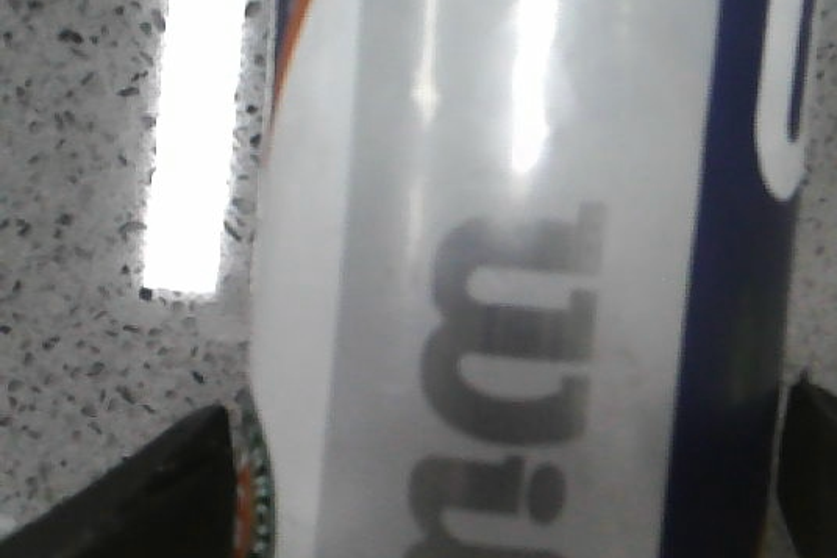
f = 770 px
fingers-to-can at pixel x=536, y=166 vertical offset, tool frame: up 5.2 centimetres
